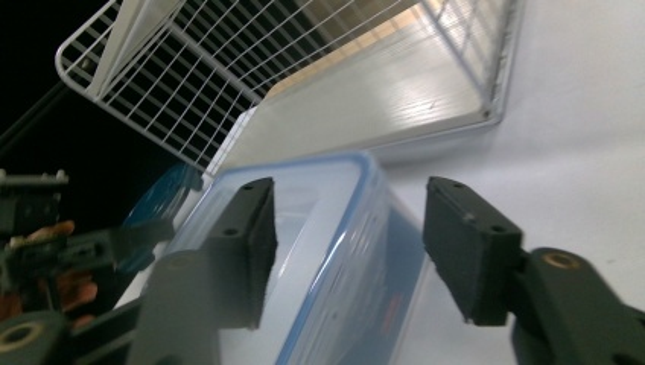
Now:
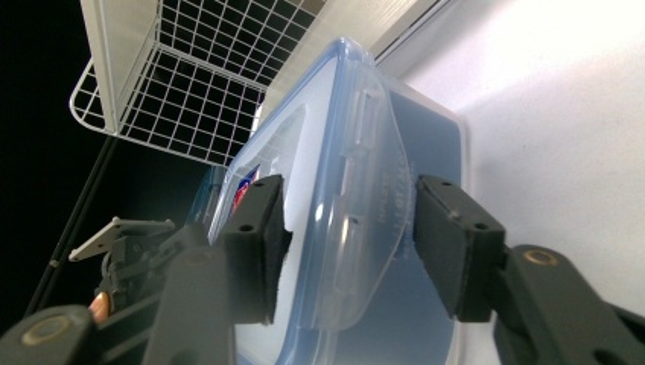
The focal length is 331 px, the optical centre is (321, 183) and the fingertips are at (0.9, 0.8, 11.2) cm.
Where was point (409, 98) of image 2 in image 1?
[402, 214]
